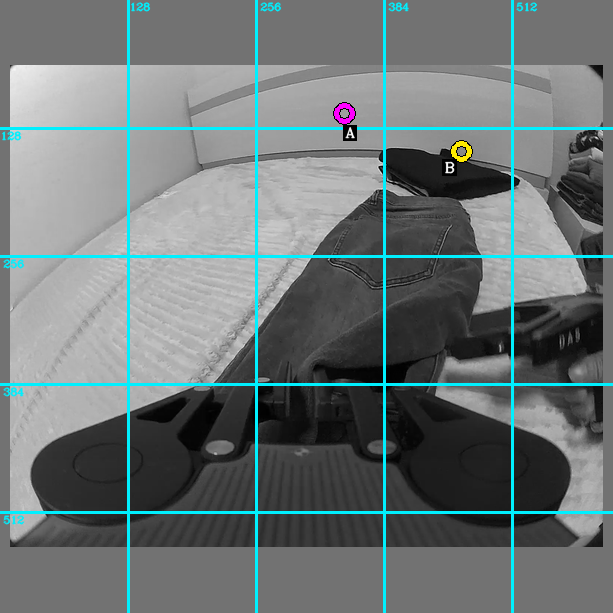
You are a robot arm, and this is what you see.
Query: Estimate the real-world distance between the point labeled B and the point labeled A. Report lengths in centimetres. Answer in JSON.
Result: {"answer_cm": 41.8}
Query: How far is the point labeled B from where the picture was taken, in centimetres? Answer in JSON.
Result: {"answer_cm": 67.8}
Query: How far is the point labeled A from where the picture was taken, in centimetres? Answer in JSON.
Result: {"answer_cm": 76.7}
